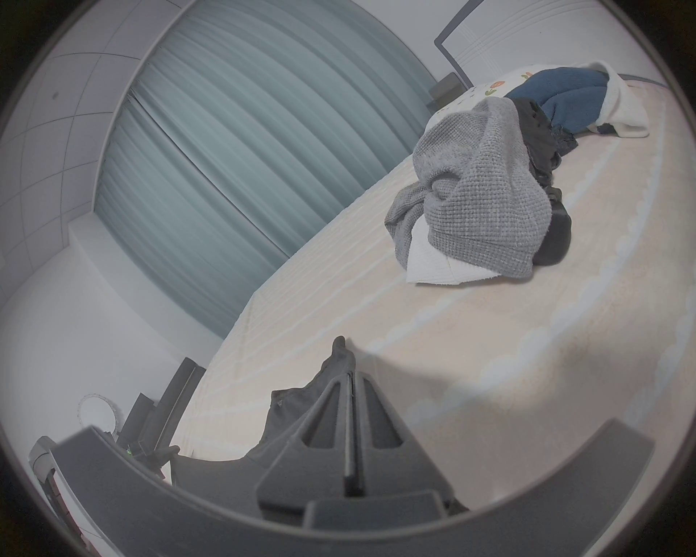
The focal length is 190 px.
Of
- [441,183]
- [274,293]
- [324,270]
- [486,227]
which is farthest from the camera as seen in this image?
[274,293]

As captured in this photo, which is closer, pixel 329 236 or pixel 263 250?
pixel 329 236

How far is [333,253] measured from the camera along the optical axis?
0.532m

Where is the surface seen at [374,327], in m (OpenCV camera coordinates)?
(0.030, 0.056, 0.206)

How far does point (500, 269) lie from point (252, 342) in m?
0.583

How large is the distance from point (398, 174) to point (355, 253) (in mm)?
500

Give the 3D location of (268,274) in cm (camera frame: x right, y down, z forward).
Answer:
(-70.5, -3.2, 158.4)

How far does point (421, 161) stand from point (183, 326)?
2519 mm

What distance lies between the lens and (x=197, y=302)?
1.772 meters

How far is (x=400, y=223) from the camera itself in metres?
0.270

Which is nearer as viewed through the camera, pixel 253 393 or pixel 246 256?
pixel 253 393

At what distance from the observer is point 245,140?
39.74 inches

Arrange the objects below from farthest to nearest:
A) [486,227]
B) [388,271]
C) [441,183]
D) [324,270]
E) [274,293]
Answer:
[274,293], [324,270], [388,271], [441,183], [486,227]

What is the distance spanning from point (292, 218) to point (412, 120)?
1095 mm

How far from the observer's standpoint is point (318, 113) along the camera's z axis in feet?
3.122

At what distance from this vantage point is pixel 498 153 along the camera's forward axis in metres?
0.096

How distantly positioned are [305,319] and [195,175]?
160.1cm

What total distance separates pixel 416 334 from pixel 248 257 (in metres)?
1.643

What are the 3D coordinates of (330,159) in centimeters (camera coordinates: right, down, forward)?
(-11.8, -78.7, 111.7)

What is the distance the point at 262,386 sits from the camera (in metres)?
0.280

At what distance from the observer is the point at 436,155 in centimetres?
15.8

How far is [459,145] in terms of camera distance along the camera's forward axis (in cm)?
13.5

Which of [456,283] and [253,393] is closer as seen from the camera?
[456,283]
